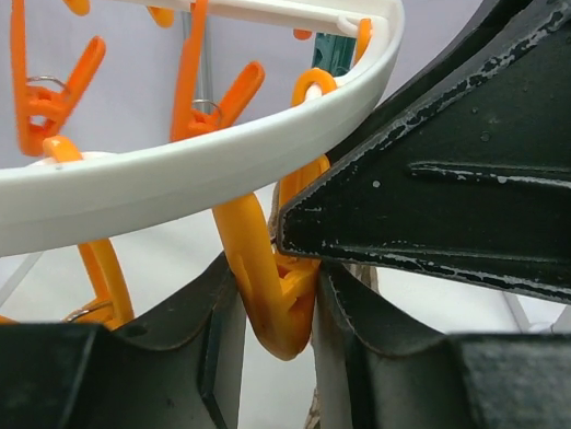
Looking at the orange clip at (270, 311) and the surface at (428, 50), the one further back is the surface at (428, 50).
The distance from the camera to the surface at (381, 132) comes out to 9.5 cm.
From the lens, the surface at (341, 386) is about 7.3 cm away.
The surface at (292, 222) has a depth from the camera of 10.5 cm.
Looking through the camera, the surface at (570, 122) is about 8.9 cm away.
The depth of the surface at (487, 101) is 9.0 cm.
